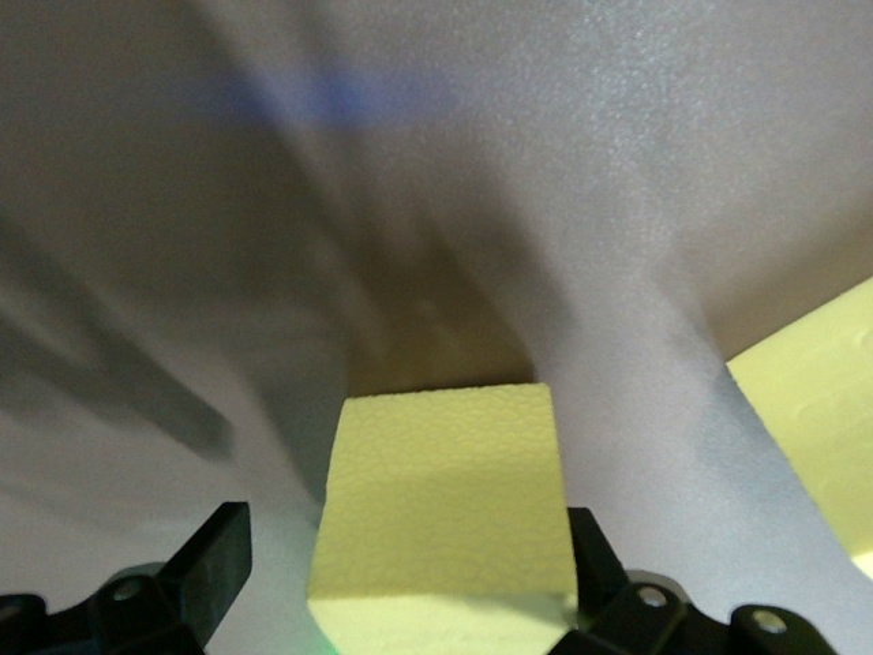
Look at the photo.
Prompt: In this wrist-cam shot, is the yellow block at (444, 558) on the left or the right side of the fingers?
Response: Right

